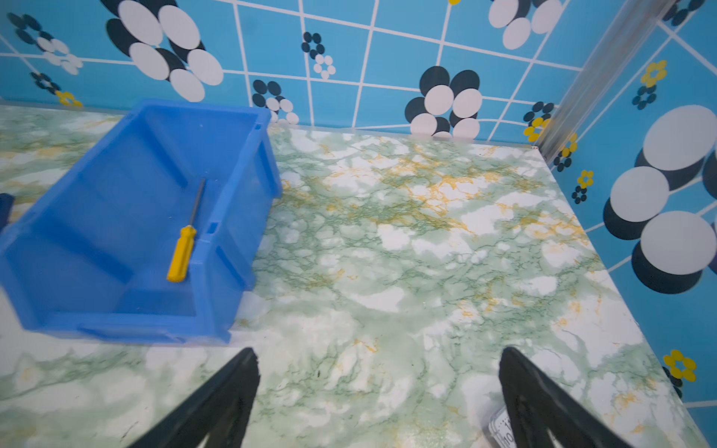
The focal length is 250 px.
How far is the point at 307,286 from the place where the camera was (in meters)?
0.297

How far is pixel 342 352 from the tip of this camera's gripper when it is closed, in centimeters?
18.8

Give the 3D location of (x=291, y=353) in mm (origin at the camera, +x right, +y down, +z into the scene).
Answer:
(-82, 130, 256)

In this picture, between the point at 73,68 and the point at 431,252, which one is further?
the point at 73,68

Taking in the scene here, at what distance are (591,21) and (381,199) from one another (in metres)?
0.419

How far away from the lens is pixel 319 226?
34.8cm

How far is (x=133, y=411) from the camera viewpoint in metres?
0.220

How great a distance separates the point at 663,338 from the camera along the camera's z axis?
332 millimetres

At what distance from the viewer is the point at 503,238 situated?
371mm

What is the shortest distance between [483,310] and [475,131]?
1.204 feet

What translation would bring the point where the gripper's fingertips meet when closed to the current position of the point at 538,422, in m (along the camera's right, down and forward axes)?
(0.049, 0.004, -0.023)

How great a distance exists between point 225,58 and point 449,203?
1.434ft

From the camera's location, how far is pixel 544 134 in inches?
20.73

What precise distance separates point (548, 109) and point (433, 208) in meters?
0.332

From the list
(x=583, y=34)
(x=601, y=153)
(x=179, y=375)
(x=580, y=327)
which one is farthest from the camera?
(x=601, y=153)

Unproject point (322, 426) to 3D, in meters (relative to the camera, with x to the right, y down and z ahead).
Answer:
(-0.044, 0.177, 0.227)

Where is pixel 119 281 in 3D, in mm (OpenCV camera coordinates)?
(-269, 63, 268)

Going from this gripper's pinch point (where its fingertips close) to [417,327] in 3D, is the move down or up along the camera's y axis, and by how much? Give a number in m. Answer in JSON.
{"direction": "down", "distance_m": 0.066}

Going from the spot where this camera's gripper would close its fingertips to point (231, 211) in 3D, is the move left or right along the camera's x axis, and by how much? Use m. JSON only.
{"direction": "left", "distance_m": 0.130}

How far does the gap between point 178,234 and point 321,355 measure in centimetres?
23.0

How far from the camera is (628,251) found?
15.10 inches

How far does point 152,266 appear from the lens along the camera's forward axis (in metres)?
0.290

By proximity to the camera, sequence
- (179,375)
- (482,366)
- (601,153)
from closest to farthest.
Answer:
(179,375)
(482,366)
(601,153)

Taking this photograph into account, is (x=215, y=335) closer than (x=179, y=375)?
Yes

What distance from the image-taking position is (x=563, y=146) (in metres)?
0.514

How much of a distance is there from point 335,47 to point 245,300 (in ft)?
1.263

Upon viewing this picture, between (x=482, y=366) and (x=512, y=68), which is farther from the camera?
(x=512, y=68)
